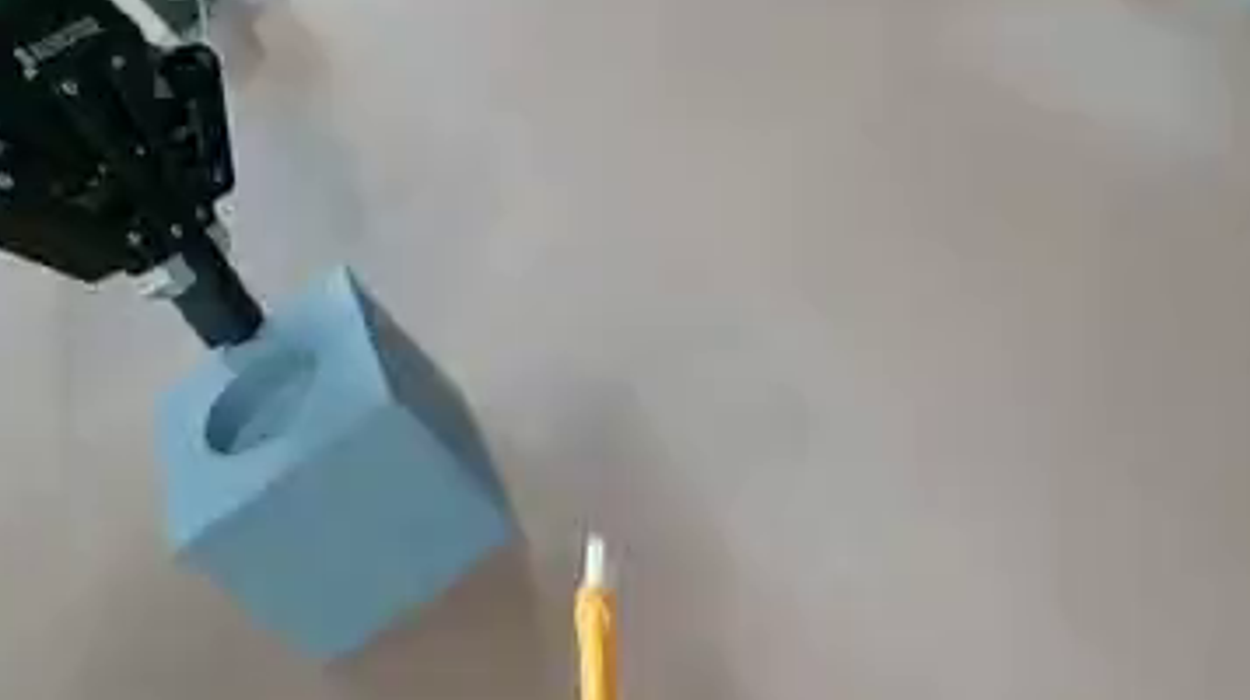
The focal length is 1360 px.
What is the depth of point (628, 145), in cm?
61.0
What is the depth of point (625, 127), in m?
0.623
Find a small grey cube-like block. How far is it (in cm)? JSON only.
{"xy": [327, 470], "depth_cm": 43.7}
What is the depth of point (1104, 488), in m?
0.376
